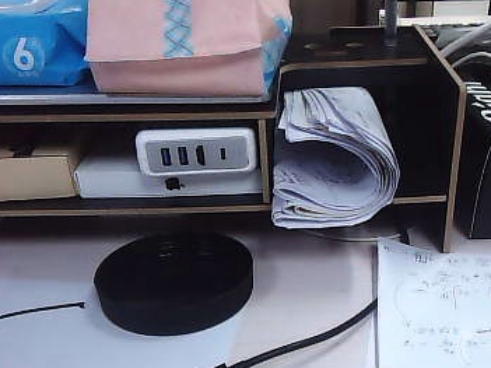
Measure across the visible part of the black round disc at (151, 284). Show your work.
Real size ≈ 9.8 cm
Endpoints: (95, 284), (252, 284)
Apparent size = 252 − 95 = 157 px
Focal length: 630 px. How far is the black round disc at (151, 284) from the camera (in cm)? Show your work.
Distance = focal length × real size ÷ apparent size = 630 × 9.8 ÷ 157 = 39.3 cm
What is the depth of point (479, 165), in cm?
44.6
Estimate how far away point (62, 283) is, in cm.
42.8
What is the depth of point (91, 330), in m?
0.382
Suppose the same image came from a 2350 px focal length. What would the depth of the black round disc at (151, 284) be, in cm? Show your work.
Distance = focal length × real size ÷ apparent size = 2350 × 9.8 ÷ 157 = 146.7 cm
